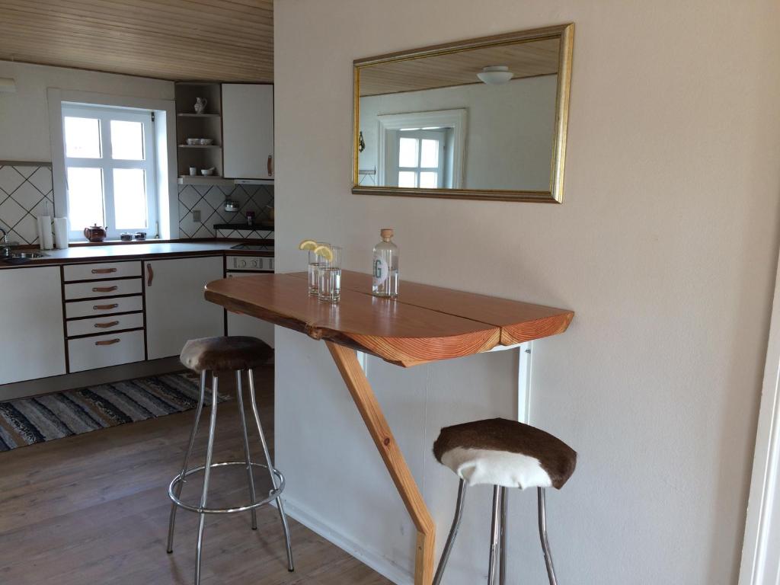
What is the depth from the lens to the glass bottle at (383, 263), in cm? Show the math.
Edge pixels: (387, 228), (385, 297)
Physical span across the view: about 19.7 cm
Span in pixels = sqrt((387 - 385)^2 + (297 - 228)^2) = 69 px
Focal length: about 640 px
Depth = focal length * physical span / span in pixels = 640 * 19.7 / 69 = 182.7 cm
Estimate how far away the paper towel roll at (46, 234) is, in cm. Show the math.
Edge pixels: (44, 215), (46, 249)
Physical span across the view: about 22.9 cm
Span in pixels = sqrt((46 - 44)^2 + (249 - 215)^2) = 34 px
Depth = focal length * physical span / span in pixels = 640 * 22.9 / 34 = 431.1 cm
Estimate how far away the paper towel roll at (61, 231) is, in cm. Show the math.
Edge pixels: (60, 217), (62, 249)
Physical span across the view: about 21.8 cm
Span in pixels = sqrt((62 - 60)^2 + (249 - 217)^2) = 32 px
Depth = focal length * physical span / span in pixels = 640 * 21.8 / 32 = 436.0 cm
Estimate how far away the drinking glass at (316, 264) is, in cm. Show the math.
Edge pixels: (319, 242), (316, 294)
Physical span across the view: about 15.3 cm
Span in pixels = sqrt((319 - 316)^2 + (294 - 242)^2) = 52 px
Depth = focal length * physical span / span in pixels = 640 * 15.3 / 52 = 188.3 cm
